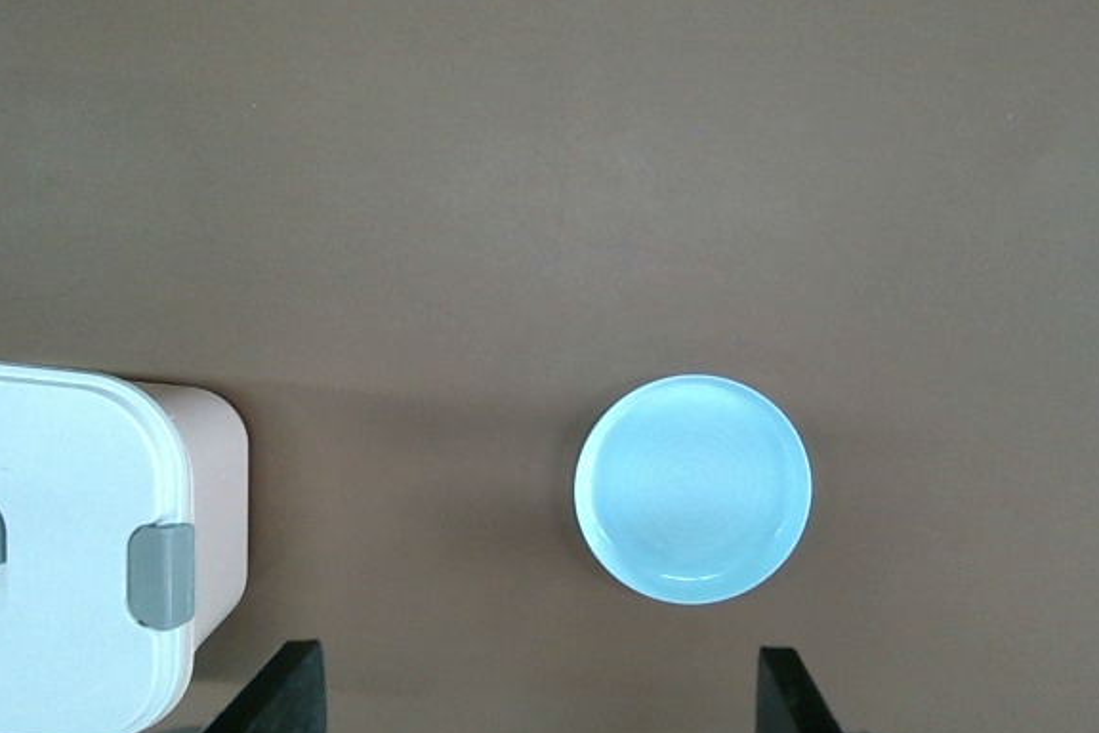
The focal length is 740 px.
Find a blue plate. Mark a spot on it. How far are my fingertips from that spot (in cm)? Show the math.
Where the fingertips would meet: pixel (547, 663), depth ≈ 16.4 cm
Blue plate: pixel (695, 472), depth ≈ 58.6 cm
Forward = object depth − fingertip depth = 58.6 − 16.4 = 42.2 cm
Right of the fingertips ≈ 8.9 cm
Down from the fingertips ≈ 0.2 cm
Total distance = √(forward² + right² + down²) = √(42.2² + 8.9² + 0.2²) = 43.1 cm
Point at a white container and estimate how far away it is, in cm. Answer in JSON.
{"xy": [115, 481], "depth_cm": 44.3}
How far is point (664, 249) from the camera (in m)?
0.570
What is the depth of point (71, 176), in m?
0.574
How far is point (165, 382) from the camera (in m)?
0.593
